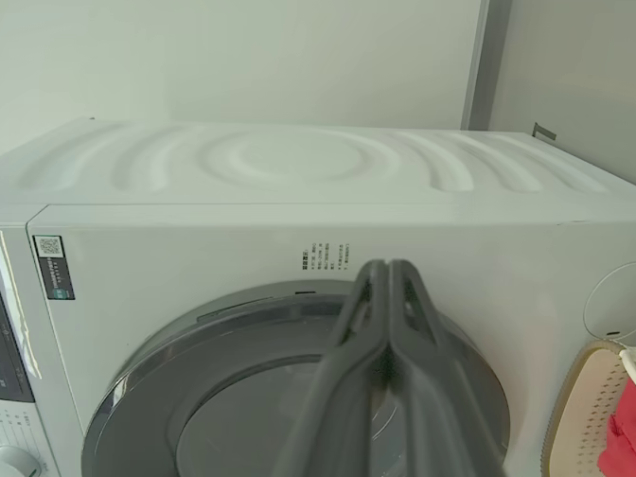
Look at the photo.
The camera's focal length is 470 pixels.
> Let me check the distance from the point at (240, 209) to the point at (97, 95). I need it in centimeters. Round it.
Close to 70 cm.
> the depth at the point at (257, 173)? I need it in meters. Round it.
Depth: 0.58 m.
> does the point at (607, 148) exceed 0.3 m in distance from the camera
yes
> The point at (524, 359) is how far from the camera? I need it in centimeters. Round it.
The point at (524, 359) sits about 48 cm away.
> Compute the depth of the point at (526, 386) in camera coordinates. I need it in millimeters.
It's roughly 492 mm from the lens.
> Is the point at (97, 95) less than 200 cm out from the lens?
yes
